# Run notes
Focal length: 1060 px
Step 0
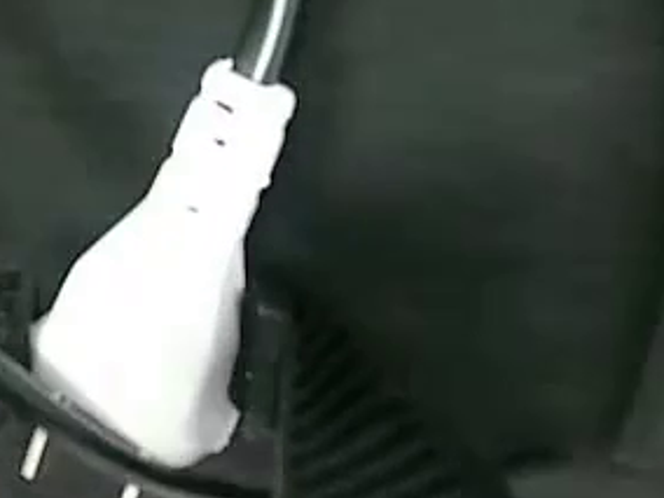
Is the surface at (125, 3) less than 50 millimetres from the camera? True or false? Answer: false
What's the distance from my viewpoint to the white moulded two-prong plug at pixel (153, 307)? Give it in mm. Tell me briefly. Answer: Somewhere near 114 millimetres.
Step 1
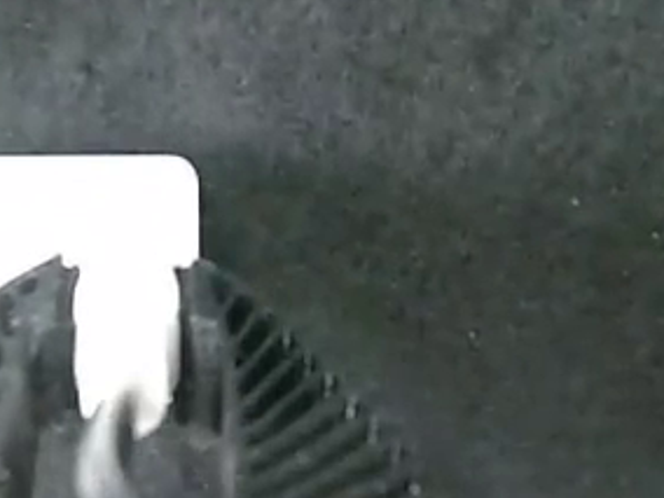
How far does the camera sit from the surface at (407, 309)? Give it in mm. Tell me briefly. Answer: Looks like 152 millimetres.
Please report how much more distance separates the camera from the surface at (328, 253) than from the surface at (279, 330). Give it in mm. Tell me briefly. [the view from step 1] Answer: Just about 33 millimetres.
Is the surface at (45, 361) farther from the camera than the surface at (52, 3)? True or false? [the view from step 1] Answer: false
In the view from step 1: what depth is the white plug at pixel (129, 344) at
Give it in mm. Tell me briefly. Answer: Somewhere near 117 millimetres.
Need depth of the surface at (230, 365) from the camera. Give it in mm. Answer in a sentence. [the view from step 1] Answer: The depth is 114 millimetres.
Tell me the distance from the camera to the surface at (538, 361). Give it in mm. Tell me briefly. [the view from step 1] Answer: About 154 millimetres from the camera.
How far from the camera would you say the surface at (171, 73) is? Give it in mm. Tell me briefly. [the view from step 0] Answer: Roughly 114 millimetres from the viewpoint.
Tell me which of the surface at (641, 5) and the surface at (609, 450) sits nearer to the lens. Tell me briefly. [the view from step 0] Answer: The surface at (641, 5), by the look of it.
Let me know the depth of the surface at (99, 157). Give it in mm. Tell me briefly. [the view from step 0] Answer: Maybe 118 millimetres.
